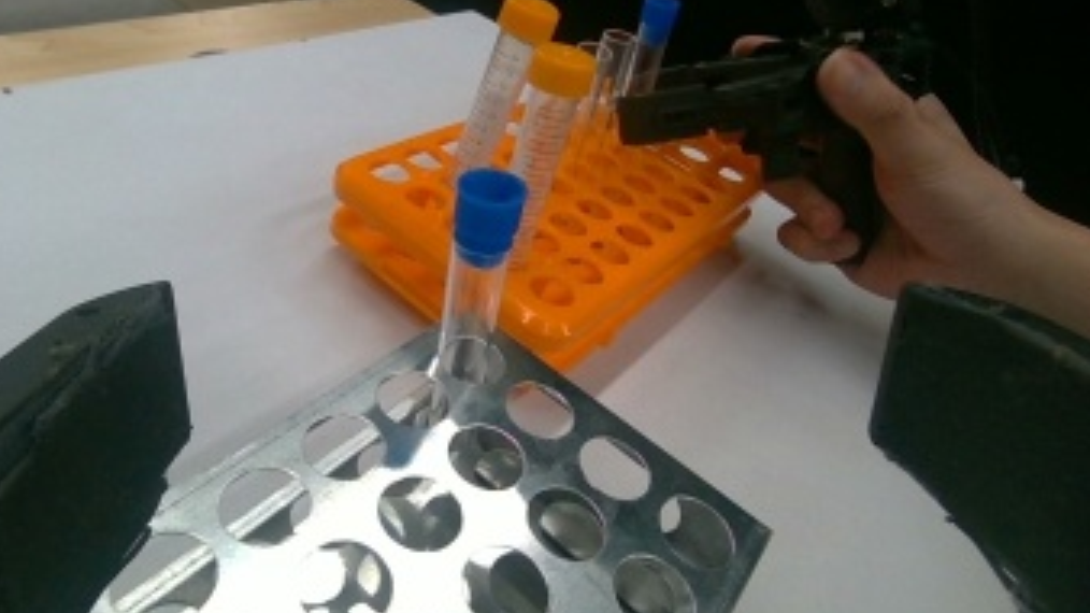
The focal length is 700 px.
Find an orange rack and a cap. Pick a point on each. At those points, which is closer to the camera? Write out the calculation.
Orange rack: pixel (646, 204), depth ~ 33.3 cm
Cap: pixel (491, 201), depth ~ 16.2 cm
Compare the depths: 16.2 < 33.3
Closer: cap
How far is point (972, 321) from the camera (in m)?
0.08
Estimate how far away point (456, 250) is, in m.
0.16
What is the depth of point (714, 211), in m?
0.35
